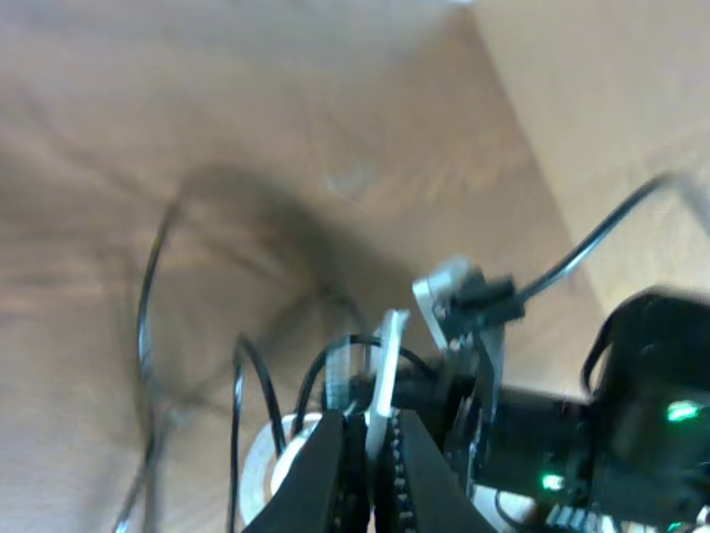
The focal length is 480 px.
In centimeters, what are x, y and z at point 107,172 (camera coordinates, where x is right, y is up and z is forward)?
(-17.5, 6.6, 34.4)

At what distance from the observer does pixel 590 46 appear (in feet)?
2.53

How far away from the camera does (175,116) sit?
0.40m

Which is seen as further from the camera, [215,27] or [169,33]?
[215,27]

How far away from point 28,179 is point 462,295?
0.28 m

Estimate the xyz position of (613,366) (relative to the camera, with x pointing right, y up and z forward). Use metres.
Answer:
(0.110, -0.042, 0.199)

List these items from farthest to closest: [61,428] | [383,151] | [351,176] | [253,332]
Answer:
[383,151]
[351,176]
[253,332]
[61,428]

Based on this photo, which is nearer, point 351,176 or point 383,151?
point 351,176

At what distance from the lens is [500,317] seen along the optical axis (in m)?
0.24

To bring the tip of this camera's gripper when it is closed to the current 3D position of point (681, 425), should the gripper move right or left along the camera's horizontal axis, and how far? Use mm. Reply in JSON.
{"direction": "right", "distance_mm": 123}

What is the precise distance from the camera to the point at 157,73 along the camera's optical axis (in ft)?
1.30

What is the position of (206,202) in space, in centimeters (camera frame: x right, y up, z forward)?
(-11.9, 5.1, 38.9)

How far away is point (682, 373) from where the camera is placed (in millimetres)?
181

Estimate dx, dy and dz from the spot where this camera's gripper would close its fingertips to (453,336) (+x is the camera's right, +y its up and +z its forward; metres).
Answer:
(0.046, -0.001, 0.143)

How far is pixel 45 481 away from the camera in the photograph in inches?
10.58

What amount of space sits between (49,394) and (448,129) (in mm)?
576

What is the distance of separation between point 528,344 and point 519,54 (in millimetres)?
527

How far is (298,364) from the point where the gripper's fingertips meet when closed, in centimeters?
31.1

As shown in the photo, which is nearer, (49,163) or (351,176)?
(49,163)

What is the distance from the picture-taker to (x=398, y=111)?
2.012 ft

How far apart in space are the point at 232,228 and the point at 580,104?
676 millimetres

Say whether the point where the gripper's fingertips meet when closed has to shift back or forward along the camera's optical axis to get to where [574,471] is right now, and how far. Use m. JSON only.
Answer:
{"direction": "forward", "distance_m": 0.135}

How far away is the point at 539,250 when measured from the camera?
0.76 m

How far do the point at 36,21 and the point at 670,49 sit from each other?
2.650 feet

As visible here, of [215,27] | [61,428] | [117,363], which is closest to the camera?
[61,428]

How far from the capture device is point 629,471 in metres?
0.21

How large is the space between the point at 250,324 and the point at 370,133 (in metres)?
0.29
